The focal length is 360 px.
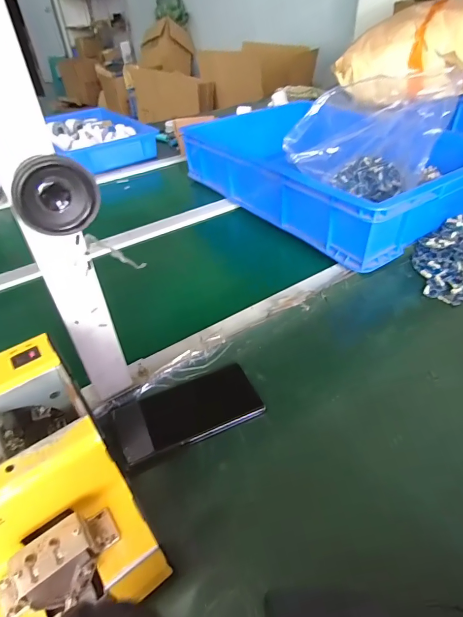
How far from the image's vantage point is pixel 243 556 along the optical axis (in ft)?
1.007

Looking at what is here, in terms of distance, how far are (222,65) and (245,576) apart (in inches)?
96.65

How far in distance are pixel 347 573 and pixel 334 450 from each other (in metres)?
0.108

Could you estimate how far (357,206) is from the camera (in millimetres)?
530

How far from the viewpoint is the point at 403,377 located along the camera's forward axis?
44.4cm

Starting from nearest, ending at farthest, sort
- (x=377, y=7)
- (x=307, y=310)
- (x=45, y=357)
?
(x=45, y=357), (x=307, y=310), (x=377, y=7)

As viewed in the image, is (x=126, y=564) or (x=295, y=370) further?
(x=295, y=370)

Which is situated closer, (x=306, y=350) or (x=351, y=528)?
(x=351, y=528)

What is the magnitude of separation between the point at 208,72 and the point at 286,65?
1.582ft

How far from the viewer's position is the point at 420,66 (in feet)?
3.074

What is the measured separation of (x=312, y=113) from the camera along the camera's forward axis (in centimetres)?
55.6

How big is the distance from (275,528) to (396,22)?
4.166 ft

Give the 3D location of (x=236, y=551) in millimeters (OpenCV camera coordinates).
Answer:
(4, 211, 309)

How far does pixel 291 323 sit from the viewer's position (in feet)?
1.657

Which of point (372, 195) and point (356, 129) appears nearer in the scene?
point (356, 129)

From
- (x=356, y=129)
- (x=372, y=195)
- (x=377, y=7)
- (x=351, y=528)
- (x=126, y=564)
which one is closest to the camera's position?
(x=126, y=564)

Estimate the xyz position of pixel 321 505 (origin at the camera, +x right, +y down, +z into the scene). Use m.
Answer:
(0.087, 0.191, 0.345)

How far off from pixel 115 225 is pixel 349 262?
62.8 centimetres

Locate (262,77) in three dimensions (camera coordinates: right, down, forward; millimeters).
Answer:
(178, -1342, 2062)

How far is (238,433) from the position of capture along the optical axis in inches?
15.31

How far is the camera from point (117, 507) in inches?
10.14

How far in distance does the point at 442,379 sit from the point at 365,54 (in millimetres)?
968

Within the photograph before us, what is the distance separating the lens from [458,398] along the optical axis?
0.417 meters
